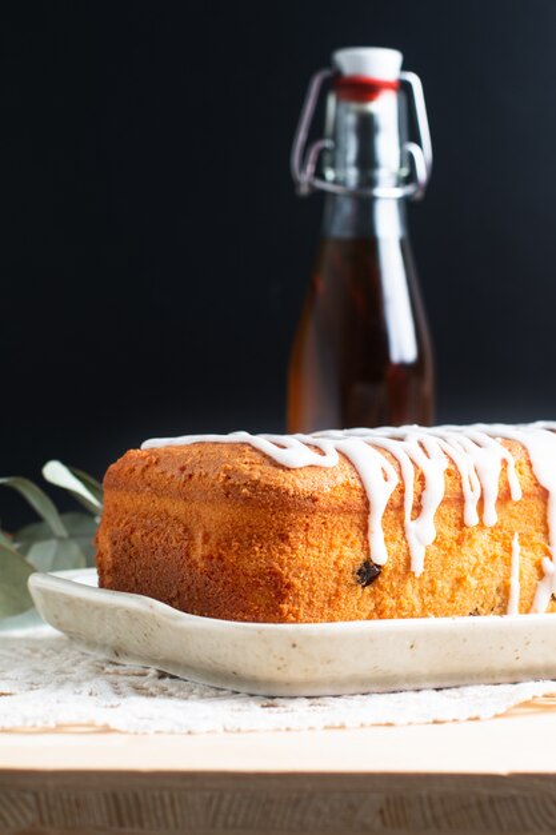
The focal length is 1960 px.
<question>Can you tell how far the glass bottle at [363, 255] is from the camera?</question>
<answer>roughly 88.6cm</answer>
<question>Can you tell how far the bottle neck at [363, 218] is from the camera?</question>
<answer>roughly 87.8cm</answer>
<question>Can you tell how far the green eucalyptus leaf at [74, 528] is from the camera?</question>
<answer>roughly 83.2cm</answer>
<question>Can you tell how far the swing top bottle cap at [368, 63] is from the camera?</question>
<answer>roughly 83.9cm</answer>
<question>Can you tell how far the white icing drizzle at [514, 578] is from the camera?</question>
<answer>roughly 68.9cm</answer>
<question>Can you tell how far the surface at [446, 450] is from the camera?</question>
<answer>roughly 68.5cm</answer>
